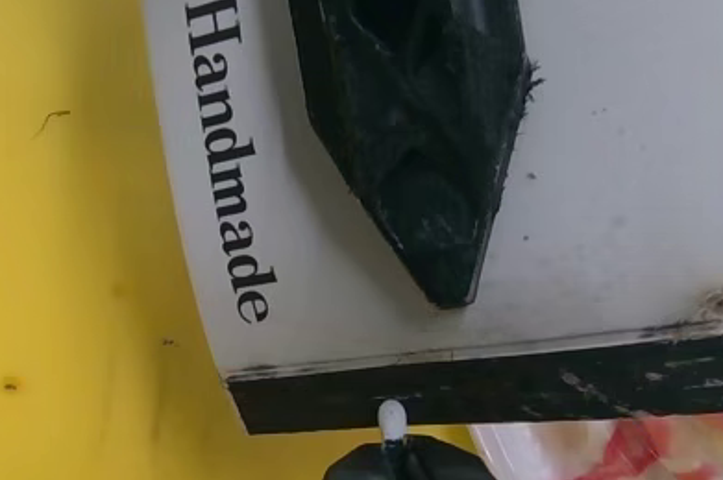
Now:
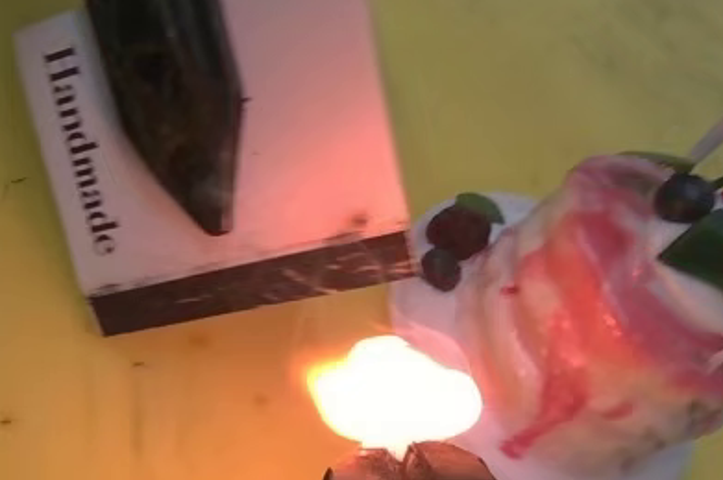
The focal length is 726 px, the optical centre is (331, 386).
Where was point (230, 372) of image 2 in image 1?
hidden
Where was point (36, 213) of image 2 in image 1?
[76, 152]
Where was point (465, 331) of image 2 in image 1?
hidden
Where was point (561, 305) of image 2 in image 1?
hidden
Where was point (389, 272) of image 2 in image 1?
moved
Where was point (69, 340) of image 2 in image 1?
[94, 303]
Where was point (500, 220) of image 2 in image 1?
hidden
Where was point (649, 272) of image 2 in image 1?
out of view
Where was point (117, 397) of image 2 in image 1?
[139, 377]
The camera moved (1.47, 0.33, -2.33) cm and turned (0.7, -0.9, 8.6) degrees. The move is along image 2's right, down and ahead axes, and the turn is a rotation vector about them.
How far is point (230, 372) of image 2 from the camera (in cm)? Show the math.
Match in image 1: hidden, so can't triangulate
Estimated depth ~ 19.6 cm
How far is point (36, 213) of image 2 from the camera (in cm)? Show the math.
Match in image 1: (76, 152)
Lens distortion: small
Corrected for the turn = (76, 152) rotated by (-0.7, 0.9, -8.6) degrees = (58, 202)
Shift in x = 58 - 36 = 22 px
Pixels from centre = 58 - 331 = -273 px
Depth = (focal length * move right - pixels from centre * move ahead) / shift = (726 * 1.47 - (-273) * (-2.33)) / 22 = (1067.22 - 636.09) / 22 = 431.13 / 22 = 19.6 cm
